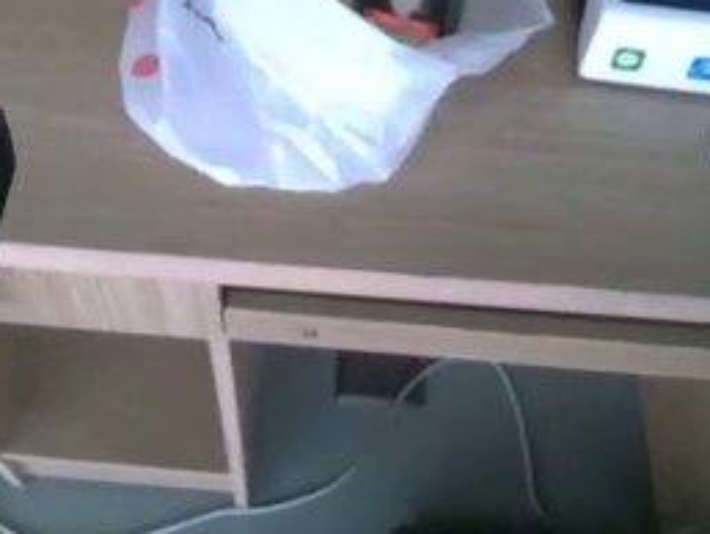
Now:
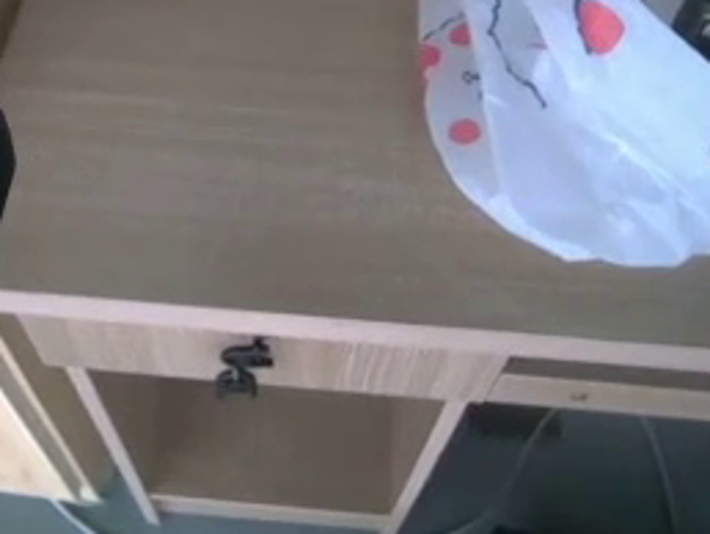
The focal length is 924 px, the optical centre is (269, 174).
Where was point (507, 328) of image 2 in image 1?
[190, 253]
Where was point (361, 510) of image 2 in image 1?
[207, 469]
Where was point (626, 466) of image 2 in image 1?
[486, 430]
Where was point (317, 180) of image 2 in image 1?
[26, 116]
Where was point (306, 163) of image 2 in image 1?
[19, 101]
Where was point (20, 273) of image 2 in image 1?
out of view
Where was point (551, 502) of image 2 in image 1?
[410, 464]
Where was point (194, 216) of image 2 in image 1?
out of view
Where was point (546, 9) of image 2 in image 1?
out of view
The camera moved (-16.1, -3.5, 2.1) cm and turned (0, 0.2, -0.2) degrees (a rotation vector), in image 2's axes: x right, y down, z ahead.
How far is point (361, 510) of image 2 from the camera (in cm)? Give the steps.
Match in image 1: (207, 469)
Lens distortion: small
With the camera's turn undone = (207, 469) rotated by (0, -0.2, 0.2) degrees = (203, 469)
Shift in x = 203 - 361 = -158 px
Pixels from centre = 203 - 269 = -66 px
Depth = (focal length * move right - pixels from centre * move ahead) / shift = (924 * (-16.1) - (-66) * 2.1) / (-158) = (-14876.4 - (-138.6)) / (-158) = -14737.8 / (-158) = 93.3 cm
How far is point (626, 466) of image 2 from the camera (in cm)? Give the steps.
Match in image 1: (486, 430)
Lens distortion: small
With the camera's turn undone = (486, 430) rotated by (0, -0.2, 0.2) degrees = (482, 431)
Shift in x = 482 - 626 = -144 px
Pixels from centre = 482 - 269 = 213 px
Depth = (focal length * move right - pixels from centre * move ahead) / shift = (924 * (-16.1) - 213 * 2.1) / (-144) = (-14876.4 - 447.3) / (-144) = -15323.7 / (-144) = 106.4 cm
